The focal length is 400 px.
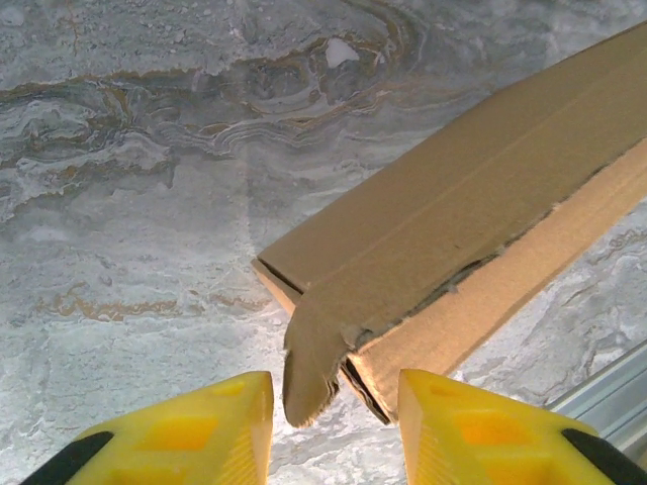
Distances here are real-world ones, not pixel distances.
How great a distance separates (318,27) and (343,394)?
23.5cm

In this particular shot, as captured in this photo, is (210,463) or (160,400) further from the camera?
(160,400)

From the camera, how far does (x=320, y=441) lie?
0.829 feet

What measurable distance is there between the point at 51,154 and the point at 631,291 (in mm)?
417

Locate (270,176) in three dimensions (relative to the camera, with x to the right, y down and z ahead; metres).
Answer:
(-0.035, -0.041, 0.242)

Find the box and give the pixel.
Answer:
(475, 212)

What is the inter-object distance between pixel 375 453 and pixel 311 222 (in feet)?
0.53

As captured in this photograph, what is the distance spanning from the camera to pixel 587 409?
0.30 meters

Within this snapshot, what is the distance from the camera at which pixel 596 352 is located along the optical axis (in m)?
0.31

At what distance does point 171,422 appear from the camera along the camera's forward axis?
0.230 feet

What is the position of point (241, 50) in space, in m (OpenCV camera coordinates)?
(-0.052, -0.116, 0.237)

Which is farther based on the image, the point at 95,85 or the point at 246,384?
the point at 95,85

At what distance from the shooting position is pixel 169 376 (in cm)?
22.9

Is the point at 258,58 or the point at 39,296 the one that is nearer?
the point at 39,296

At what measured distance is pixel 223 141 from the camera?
235 mm

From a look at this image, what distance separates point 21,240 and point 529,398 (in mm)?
345

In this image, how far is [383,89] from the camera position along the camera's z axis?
0.26 metres

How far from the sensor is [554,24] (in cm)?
29.5
